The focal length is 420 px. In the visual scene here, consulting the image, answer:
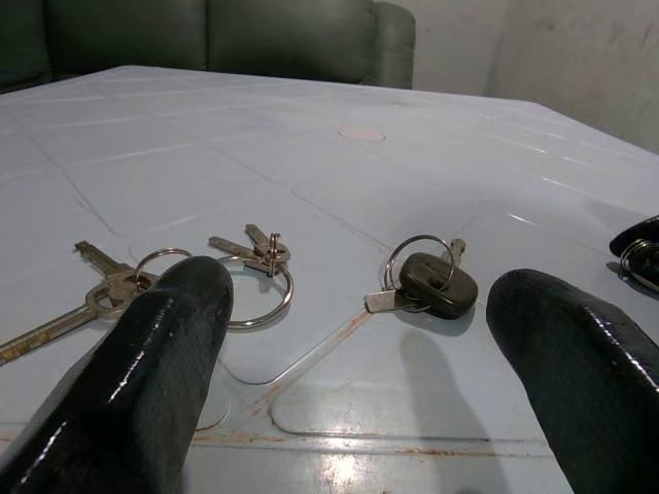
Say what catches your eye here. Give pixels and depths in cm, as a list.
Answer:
- black-headed key (432, 283): 17.3 cm

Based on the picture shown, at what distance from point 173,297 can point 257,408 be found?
63 mm

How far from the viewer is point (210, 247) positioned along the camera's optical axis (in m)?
0.200

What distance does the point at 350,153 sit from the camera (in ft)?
1.224

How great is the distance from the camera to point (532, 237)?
0.252m

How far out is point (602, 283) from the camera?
210 mm

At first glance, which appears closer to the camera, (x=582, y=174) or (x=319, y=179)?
(x=319, y=179)

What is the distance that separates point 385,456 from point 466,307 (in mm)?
75

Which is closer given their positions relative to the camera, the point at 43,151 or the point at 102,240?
the point at 102,240

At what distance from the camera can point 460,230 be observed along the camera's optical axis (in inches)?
9.85

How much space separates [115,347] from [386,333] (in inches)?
4.40

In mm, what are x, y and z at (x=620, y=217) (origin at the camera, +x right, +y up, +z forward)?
(203, 17, 295)

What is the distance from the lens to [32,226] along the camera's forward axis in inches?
7.90

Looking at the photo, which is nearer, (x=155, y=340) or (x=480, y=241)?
(x=155, y=340)

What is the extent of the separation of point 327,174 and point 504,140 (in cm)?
27.1

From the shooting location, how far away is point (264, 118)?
0.459 metres

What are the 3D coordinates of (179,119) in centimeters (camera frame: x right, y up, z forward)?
(-15.7, 12.4, 42.3)

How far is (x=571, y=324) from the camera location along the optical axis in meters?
0.073
